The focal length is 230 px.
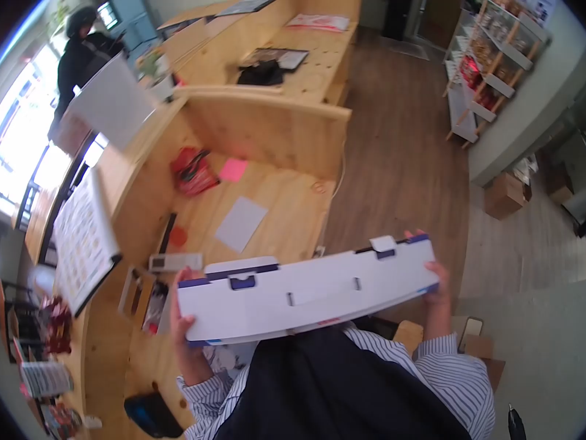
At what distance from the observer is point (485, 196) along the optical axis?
4.452 ft

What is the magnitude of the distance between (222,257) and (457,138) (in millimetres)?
2135

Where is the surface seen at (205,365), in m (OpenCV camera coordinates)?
(-0.159, 0.254, 0.317)

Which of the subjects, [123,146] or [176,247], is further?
[176,247]

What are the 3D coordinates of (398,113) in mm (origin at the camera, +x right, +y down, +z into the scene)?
(978, -1021, 1794)

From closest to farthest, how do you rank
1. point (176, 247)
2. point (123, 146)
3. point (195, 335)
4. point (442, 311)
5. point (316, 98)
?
point (195, 335) → point (442, 311) → point (123, 146) → point (176, 247) → point (316, 98)

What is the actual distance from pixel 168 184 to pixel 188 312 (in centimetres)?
48.0

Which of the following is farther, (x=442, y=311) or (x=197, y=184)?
(x=197, y=184)

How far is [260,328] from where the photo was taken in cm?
29.0

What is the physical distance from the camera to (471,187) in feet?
4.83

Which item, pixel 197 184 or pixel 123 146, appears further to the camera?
pixel 197 184

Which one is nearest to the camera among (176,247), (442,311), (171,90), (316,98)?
(442,311)

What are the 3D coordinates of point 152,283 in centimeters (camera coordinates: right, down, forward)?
(-38.0, 16.6, 50.3)

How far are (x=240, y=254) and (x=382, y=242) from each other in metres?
0.40

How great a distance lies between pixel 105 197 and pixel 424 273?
26.59 inches

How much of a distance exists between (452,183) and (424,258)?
1.70m

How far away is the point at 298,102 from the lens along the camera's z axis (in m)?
0.44

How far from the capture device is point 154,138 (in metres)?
0.45

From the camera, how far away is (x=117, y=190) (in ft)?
1.29

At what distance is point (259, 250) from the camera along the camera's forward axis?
0.61 metres

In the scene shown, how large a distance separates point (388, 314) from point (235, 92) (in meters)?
1.30

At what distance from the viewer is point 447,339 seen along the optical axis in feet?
1.01

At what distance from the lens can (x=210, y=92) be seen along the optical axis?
47.0cm
